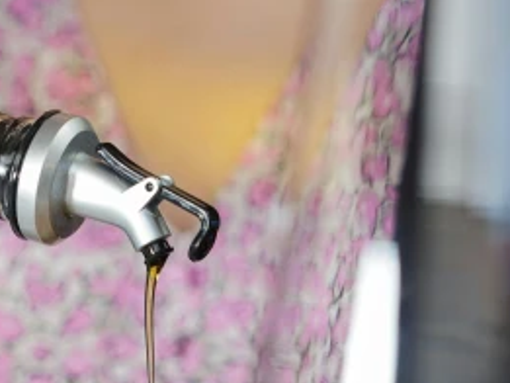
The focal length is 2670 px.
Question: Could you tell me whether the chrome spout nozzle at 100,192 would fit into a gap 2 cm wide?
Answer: No

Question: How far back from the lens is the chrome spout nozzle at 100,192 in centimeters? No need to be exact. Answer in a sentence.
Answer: From the viewpoint of this photo, the chrome spout nozzle at 100,192 is 76 cm away.

